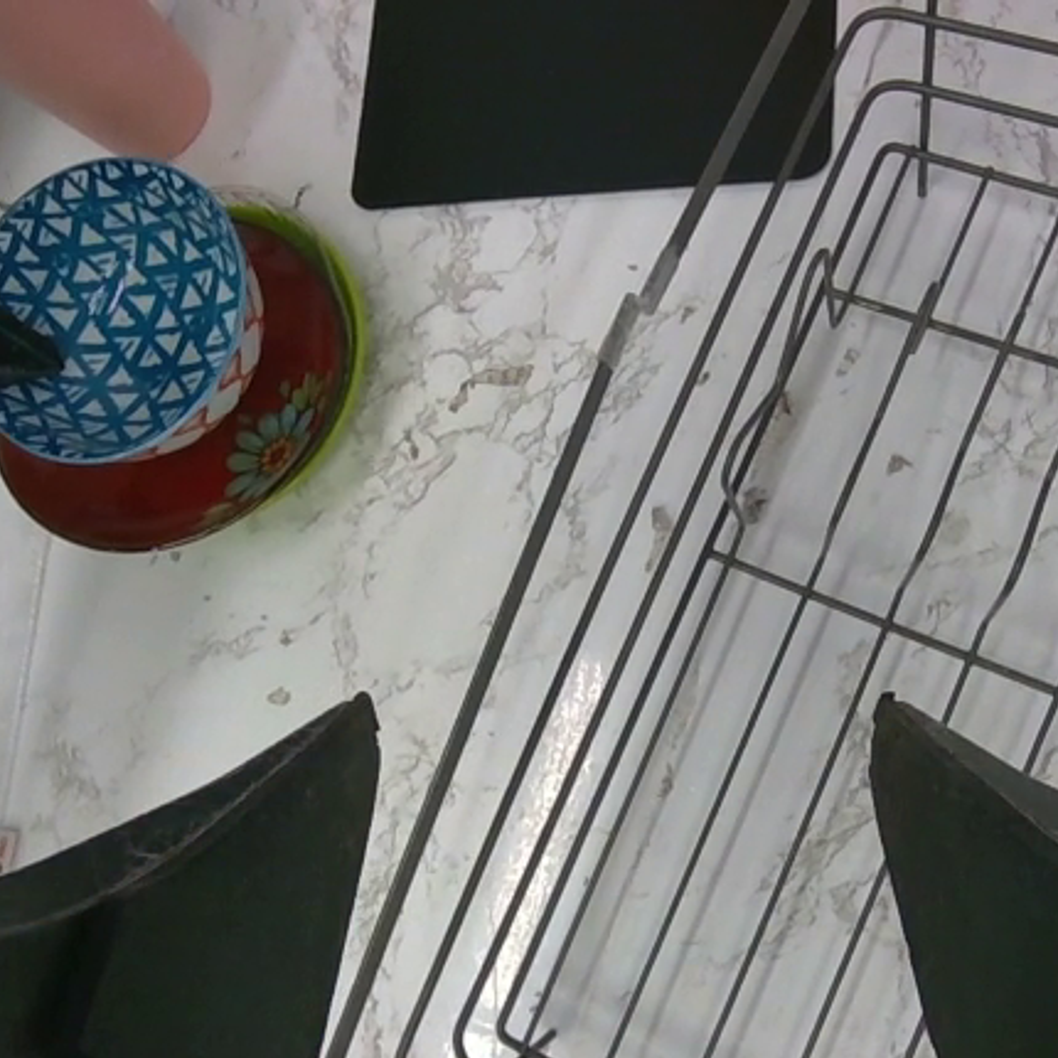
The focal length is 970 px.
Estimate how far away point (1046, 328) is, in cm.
36.2
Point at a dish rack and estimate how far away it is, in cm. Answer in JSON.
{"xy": [1037, 431], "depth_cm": 35.7}
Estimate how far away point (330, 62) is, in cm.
45.6
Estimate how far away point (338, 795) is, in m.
0.128
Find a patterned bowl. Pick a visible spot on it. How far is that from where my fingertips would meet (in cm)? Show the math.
Where the fingertips would meet: at (622, 727), depth ≈ 14.9 cm
Patterned bowl: at (116, 259), depth ≈ 35.6 cm
Forward = object depth - fingertip depth = 35.6 - 14.9 = 20.7 cm
Right of the fingertips ≈ -19.2 cm
Down from the fingertips ≈ -14.5 cm
Straight-line distance = sqrt(forward^2 + right^2 + down^2) = sqrt(20.7^2 + (-19.2)^2 + (-14.5)^2) = 31.7 cm
